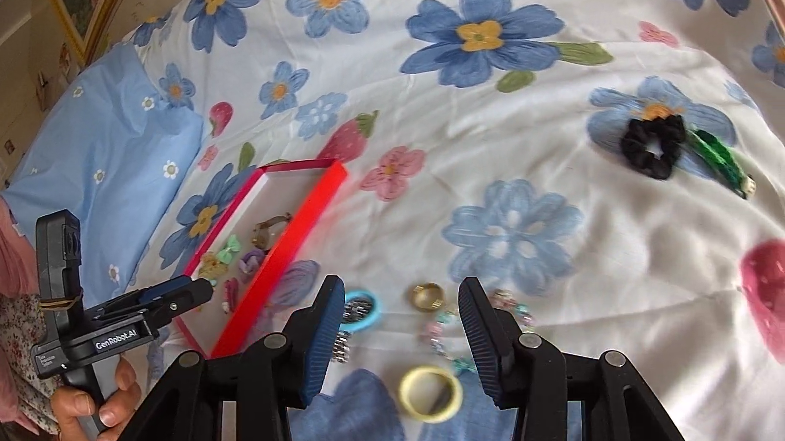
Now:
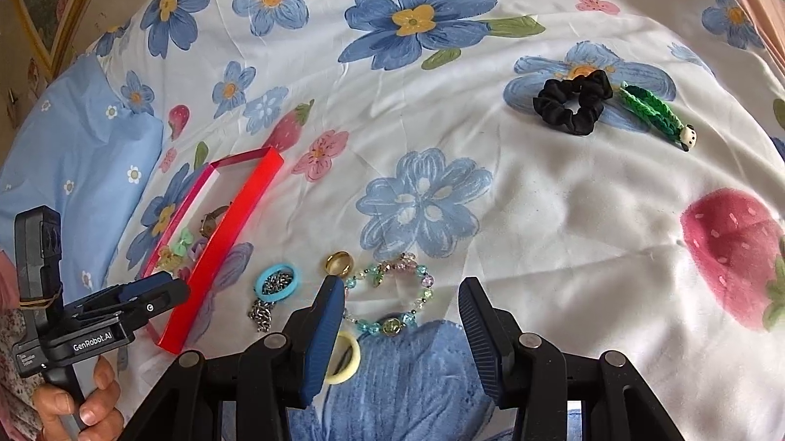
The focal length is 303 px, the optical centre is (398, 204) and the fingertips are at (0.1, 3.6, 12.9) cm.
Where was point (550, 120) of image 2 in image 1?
[636, 162]
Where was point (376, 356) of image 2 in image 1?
[476, 394]
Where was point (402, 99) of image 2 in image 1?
[480, 122]
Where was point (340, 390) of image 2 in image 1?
[439, 428]
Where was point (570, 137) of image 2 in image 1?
[653, 181]
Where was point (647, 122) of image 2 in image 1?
[714, 168]
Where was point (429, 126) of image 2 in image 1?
[515, 156]
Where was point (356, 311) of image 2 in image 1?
[451, 348]
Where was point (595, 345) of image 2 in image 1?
[675, 382]
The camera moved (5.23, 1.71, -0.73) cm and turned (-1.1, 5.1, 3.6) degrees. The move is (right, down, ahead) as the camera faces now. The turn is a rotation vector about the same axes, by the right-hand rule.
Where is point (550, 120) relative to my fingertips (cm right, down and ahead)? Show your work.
In image 1: (636, 162)
Lens distortion: too large to triangulate
Depth: about 20.9 cm
Right of the camera: about 11.9 cm
Down from the camera: about -6.6 cm
From the fingertips = (right, down, depth) - fingertips = (11.9, -6.6, 20.9) - (0.1, 3.6, 12.9) = (11.8, -10.2, 8.0) cm
Between the fingers? no
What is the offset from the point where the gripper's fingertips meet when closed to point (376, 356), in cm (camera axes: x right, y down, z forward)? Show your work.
In image 1: (476, 394)
Lens distortion: too large to triangulate
Depth: about 16.2 cm
Right of the camera: about -1.3 cm
Down from the camera: about 9.0 cm
From the fingertips = (right, down, depth) - fingertips = (-1.3, 9.0, 16.2) - (0.1, 3.6, 12.9) = (-1.4, 5.4, 3.3) cm
Between the fingers? no
